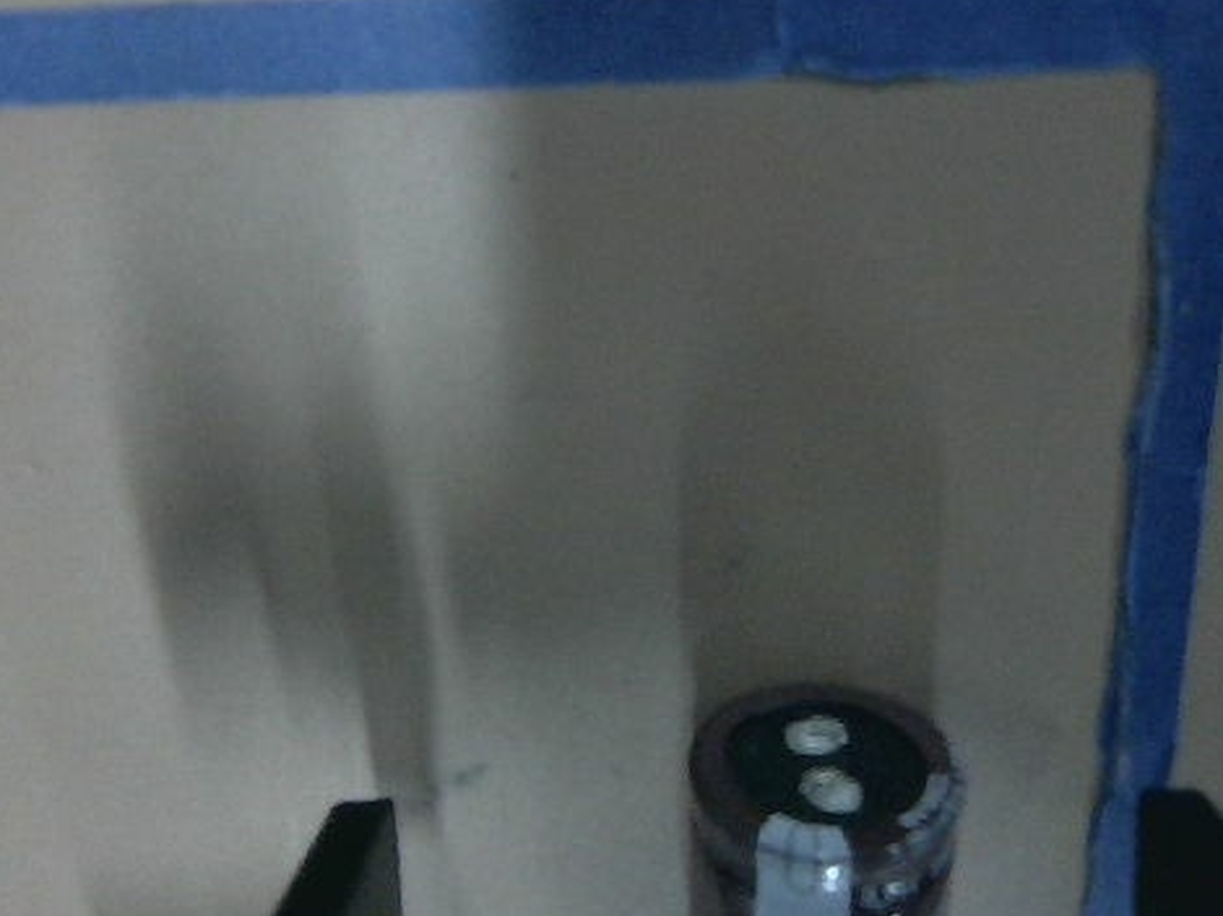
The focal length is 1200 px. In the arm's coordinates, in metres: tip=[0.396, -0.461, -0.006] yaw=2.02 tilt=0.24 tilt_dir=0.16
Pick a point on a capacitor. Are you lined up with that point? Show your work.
Capacitor: pixel (826, 857)
Going straight down, the gripper lands at: (756, 821)
Offset right in the image ≈ 0.006 m
Offset up in the image ≈ 0.024 m, after correcting for the viewing angle (in raw pixels, the point is below the landing spot)
Image right, in the arm's axes = (cos(yaw), sin(yaw)) = (cos(2.02), sin(2.02)) = (-0.434, 0.901)
Image up, in the arm's axes = (-sin(yaw), cos(yaw)) = (-0.901, -0.434)
Move = offset right · image right + offset up · image up = 0.006 · (-0.434, 0.901) + 0.024 · (-0.901, -0.434) = (-0.024, -0.005) m
New position = tip + move = (0.396, -0.461) + (-0.024, -0.005) = (0.372, -0.466) m
Distance to move = √((-0.024)² + (-0.005)²) = 0.025 m
Lined up (within 0.02 m)? 0.025 ≥ 0.02, so no
